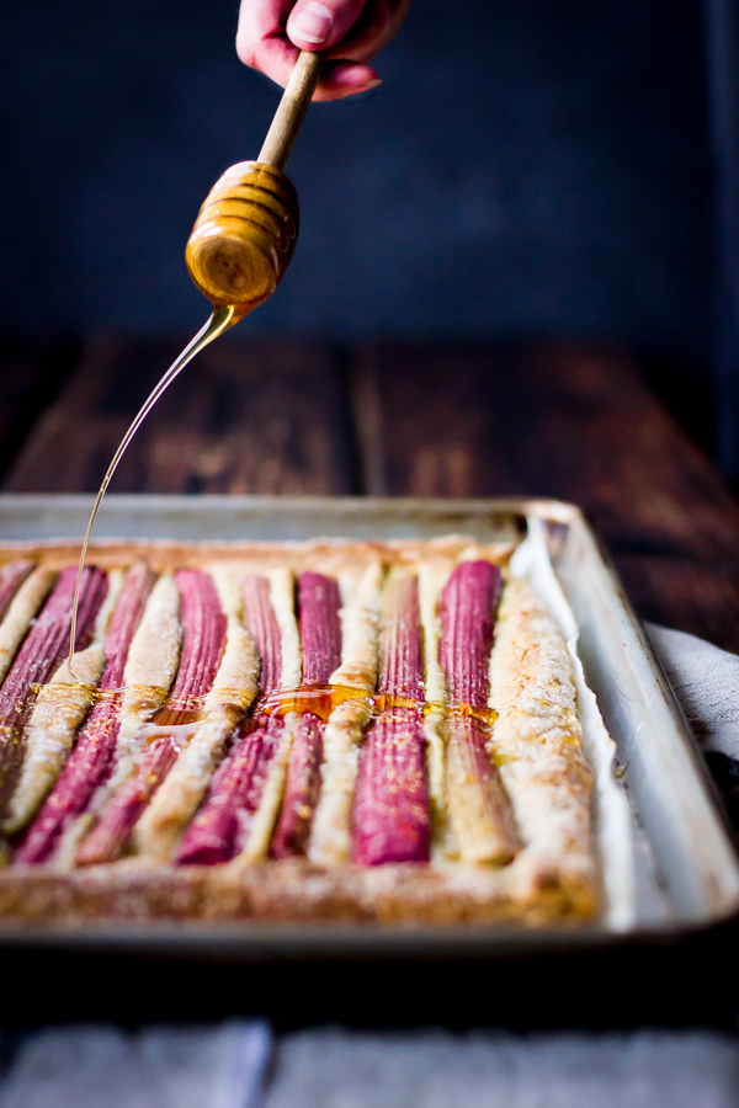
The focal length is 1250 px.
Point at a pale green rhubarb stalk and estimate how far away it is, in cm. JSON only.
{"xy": [469, 729], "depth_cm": 45.3}
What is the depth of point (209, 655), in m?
0.49
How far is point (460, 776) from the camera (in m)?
0.43
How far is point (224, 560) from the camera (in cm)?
54.8
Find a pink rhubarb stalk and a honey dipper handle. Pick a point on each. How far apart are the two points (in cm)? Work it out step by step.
Pink rhubarb stalk: pixel (95, 728), depth ≈ 44.9 cm
Honey dipper handle: pixel (292, 110), depth ≈ 45.1 cm
Gap in the image plane ≈ 23.3 cm
Depth gap = 45.1 - 44.9 = 0.2 cm
Total distance = √(gap in the image plane² + depth gap²) = √(23.3² + 0.2²) = 23.3 cm
